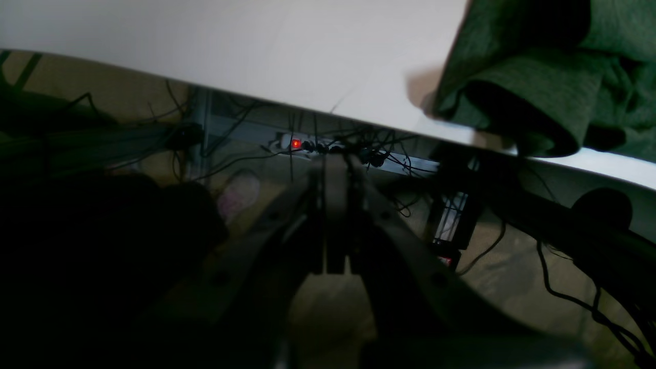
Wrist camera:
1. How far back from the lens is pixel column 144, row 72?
Seen from the camera, pixel column 144, row 72 lies at a depth of 141 millimetres.
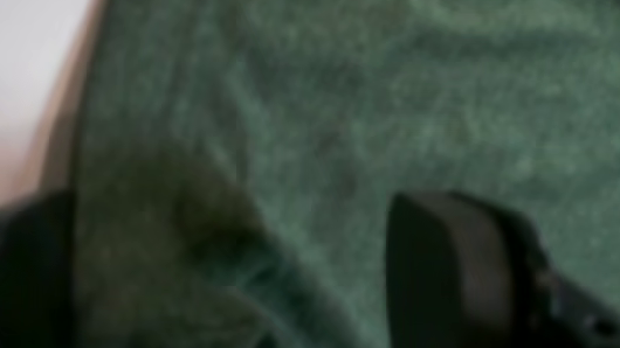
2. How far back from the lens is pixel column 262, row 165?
Seen from the camera, pixel column 262, row 165 lies at a depth of 130 millimetres.
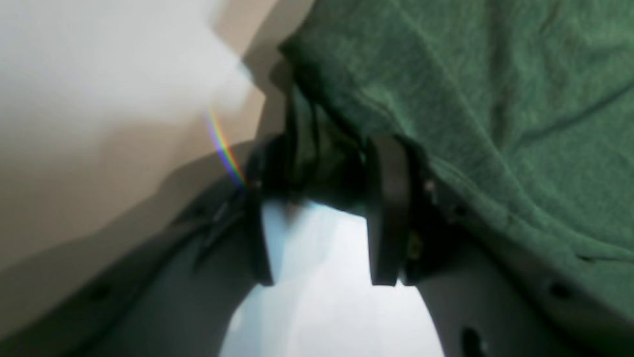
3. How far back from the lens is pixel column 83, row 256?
Seen from the camera, pixel column 83, row 256 lies at a depth of 113 millimetres.
